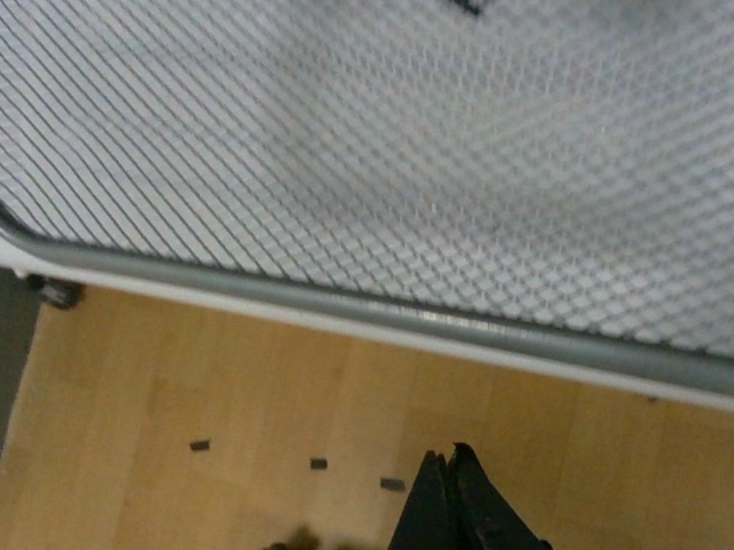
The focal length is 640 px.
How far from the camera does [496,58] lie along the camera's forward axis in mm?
242

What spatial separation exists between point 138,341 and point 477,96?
0.968 meters

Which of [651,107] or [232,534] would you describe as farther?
[232,534]

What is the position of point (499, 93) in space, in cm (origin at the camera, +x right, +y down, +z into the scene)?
(4.9, -6.6, 23.8)

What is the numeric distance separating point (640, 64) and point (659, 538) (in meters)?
0.739

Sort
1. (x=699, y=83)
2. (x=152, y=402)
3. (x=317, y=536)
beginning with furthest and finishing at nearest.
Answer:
1. (x=152, y=402)
2. (x=317, y=536)
3. (x=699, y=83)

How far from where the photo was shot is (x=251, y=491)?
3.168ft

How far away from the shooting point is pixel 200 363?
104.0 cm

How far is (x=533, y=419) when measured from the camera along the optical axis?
2.820 feet

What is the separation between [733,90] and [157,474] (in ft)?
3.327

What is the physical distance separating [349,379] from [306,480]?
0.543 ft

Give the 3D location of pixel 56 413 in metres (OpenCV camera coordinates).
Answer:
(-0.552, 0.246, 1.113)

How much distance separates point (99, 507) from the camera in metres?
1.046

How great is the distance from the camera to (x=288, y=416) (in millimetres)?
974

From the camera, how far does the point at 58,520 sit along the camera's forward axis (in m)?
1.068

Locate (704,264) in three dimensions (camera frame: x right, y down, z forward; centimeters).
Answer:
(10.3, -0.3, 19.4)

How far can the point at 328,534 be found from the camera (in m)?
0.913

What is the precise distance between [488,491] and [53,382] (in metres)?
1.205

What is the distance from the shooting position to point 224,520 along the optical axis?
969 millimetres

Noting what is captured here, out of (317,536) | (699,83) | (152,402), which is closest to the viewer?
(699,83)

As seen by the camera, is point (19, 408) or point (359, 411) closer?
point (359, 411)

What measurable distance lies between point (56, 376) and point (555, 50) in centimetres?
112.2

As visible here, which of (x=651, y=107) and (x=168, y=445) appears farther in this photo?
(x=168, y=445)
